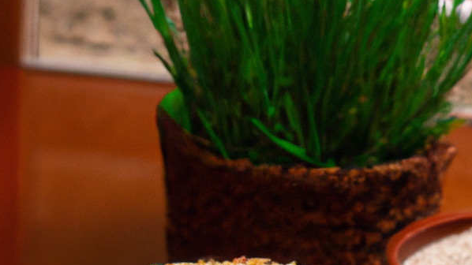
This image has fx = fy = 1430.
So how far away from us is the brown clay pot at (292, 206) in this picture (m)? roughly 0.611 m
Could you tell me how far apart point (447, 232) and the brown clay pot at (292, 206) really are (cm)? roughly 7.3 cm
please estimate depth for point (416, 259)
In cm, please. roughly 61.4 cm
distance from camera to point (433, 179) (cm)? roughly 63.8 cm
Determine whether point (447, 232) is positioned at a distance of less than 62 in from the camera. yep
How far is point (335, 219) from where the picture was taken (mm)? roughly 617 mm
